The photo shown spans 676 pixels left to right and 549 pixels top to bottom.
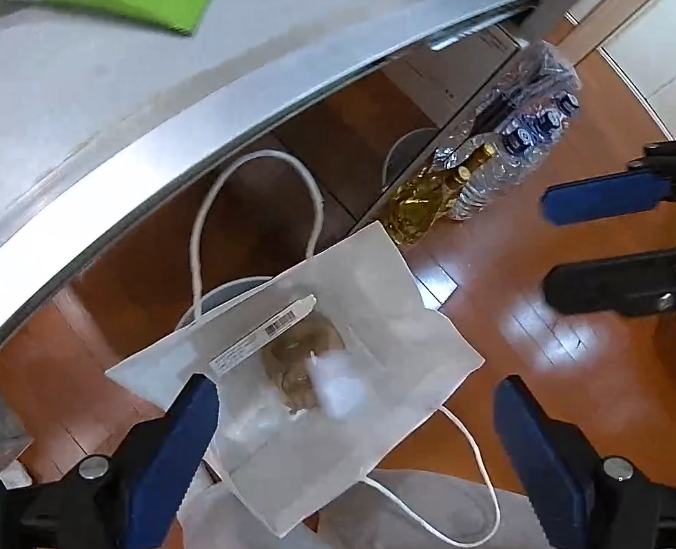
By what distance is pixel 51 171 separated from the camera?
0.09 meters

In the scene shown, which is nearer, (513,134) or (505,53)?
(505,53)

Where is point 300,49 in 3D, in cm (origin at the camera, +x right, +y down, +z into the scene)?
(-1.3, -7.4, 12.6)

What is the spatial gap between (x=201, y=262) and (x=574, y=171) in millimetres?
1238

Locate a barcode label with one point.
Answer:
(261,334)

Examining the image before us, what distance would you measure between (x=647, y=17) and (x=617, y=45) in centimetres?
25.8

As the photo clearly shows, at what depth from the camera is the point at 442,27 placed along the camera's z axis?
15.5 centimetres

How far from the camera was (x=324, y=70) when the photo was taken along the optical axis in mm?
126

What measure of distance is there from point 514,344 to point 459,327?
0.17m

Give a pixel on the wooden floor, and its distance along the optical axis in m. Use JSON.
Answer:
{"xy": [586, 379], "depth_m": 1.044}

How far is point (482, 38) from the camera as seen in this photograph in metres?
0.28

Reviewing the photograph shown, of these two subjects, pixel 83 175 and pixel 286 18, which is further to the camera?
pixel 286 18

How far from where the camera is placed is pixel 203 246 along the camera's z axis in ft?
2.68

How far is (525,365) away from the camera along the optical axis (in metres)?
0.99

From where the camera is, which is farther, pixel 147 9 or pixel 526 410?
pixel 147 9

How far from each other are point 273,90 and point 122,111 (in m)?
0.05

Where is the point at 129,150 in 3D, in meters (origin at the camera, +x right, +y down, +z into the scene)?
(-0.055, -0.032, 0.098)

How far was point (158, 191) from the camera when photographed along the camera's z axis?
0.10 m

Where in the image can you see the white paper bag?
[357, 352]

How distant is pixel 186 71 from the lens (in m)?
0.12
